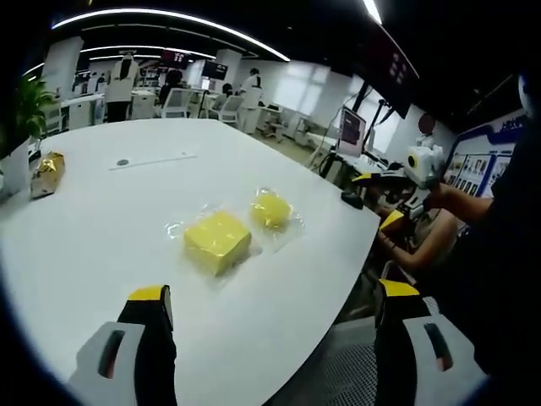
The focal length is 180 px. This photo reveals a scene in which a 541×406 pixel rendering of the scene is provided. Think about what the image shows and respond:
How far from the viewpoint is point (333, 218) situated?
19.32 inches

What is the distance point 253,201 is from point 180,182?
0.187m

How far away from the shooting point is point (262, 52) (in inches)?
172.19

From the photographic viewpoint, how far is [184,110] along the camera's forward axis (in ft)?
7.366

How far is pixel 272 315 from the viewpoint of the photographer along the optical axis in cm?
21.3

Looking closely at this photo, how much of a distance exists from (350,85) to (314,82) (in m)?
1.068

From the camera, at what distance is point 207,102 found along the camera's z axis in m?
3.311

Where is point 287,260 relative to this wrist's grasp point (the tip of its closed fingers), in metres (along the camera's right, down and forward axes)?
(0.028, 0.052, 0.187)

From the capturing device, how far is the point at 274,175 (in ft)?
1.975

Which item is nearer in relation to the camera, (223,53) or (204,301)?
(204,301)

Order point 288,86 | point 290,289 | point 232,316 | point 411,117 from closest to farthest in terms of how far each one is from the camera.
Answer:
point 232,316
point 290,289
point 411,117
point 288,86

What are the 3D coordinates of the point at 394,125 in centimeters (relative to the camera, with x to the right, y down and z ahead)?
(297.9, -191.4, 338.4)

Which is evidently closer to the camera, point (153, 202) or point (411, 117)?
point (153, 202)

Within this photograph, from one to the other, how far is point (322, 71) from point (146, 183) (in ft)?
17.965

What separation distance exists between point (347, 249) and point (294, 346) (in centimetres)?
26.9

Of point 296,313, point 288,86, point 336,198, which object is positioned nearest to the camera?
point 296,313

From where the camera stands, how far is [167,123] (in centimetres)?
75.8

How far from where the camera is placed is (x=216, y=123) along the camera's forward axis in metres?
1.006

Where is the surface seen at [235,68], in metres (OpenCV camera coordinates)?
(-1.395, -4.875, 5.066)

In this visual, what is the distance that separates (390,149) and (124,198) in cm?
478.0

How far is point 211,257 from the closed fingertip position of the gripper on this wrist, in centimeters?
12.9

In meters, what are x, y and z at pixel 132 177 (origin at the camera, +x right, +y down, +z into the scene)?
(-0.348, -0.064, 0.336)

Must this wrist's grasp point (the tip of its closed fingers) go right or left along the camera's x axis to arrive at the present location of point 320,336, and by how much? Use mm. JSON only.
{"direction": "right", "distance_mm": 70}

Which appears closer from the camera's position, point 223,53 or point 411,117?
point 411,117

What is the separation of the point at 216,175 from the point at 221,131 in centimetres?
52.5

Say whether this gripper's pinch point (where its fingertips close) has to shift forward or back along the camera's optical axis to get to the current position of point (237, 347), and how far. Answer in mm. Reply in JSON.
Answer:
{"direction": "forward", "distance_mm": 35}

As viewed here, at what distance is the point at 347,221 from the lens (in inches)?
19.99
